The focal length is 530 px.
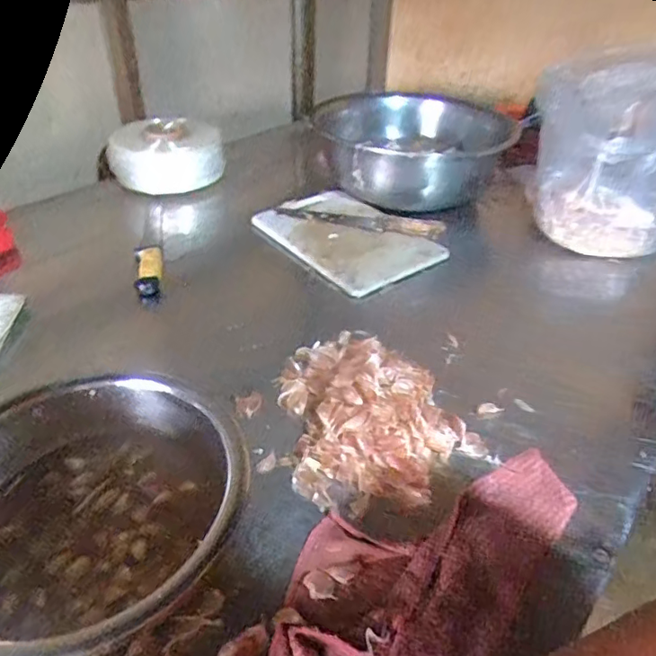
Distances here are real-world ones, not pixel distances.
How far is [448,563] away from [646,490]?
26.0 cm

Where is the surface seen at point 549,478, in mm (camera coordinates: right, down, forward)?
(253, 172, 608)

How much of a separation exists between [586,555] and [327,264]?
0.599m

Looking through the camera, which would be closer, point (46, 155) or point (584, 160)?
point (584, 160)

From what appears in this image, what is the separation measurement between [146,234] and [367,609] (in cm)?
88.6

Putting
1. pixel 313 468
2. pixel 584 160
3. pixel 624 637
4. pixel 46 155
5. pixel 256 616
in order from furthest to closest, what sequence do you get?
pixel 46 155 → pixel 584 160 → pixel 313 468 → pixel 256 616 → pixel 624 637

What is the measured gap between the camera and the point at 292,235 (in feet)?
3.291

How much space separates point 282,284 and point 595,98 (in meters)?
0.701

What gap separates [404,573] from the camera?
1.672 ft

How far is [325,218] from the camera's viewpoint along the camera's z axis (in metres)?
1.038

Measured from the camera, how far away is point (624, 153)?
952 millimetres

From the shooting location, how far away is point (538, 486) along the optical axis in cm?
59.8

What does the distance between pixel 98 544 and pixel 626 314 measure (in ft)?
3.094

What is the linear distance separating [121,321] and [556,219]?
0.917 metres

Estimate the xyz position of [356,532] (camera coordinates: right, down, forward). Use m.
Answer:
(0.029, 0.206, 0.537)

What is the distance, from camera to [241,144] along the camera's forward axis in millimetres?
1288

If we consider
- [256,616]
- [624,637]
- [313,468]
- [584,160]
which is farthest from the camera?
[584,160]

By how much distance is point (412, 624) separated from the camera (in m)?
0.469

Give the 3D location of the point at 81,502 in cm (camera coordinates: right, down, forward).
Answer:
(-25.3, 17.9, 54.5)

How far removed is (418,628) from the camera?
1.538 feet

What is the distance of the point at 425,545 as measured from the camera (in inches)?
20.96

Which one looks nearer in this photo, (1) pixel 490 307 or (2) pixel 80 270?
(1) pixel 490 307
